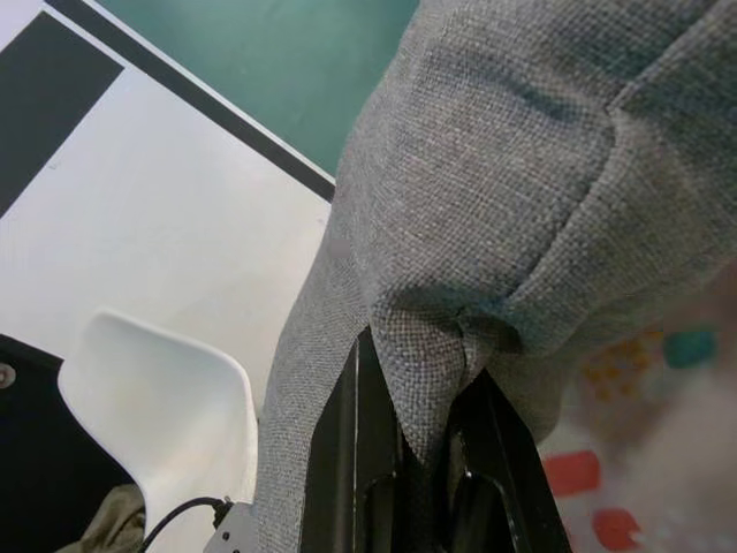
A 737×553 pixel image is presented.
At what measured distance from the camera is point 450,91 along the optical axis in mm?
71

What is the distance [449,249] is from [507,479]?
3.3 cm

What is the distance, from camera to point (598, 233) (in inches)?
2.42

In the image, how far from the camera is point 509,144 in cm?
6.6

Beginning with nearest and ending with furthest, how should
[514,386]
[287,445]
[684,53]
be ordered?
[684,53] < [514,386] < [287,445]

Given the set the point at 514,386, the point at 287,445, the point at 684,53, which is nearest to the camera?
the point at 684,53

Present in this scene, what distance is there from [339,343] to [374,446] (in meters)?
0.064

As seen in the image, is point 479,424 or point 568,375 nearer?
point 479,424

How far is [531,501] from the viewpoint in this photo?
0.209 ft

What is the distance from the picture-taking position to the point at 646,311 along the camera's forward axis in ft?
0.258

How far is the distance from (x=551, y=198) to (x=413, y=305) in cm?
2.4

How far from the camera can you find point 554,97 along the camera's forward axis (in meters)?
0.064

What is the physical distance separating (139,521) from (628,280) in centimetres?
124.5

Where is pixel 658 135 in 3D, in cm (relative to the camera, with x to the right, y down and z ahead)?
(3.9, -1.9, 6.3)

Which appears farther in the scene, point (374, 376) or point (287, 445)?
point (287, 445)

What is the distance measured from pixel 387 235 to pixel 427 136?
0.055ft

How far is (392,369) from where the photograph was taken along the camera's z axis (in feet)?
0.236

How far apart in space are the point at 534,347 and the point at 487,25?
0.161ft

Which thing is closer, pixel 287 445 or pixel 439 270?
pixel 439 270

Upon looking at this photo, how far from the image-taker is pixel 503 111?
0.219ft

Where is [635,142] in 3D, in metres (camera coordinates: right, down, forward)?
(0.035, -0.017, 0.062)

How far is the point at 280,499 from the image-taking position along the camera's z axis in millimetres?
117

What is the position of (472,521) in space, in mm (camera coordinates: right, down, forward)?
(15, 35, 66)
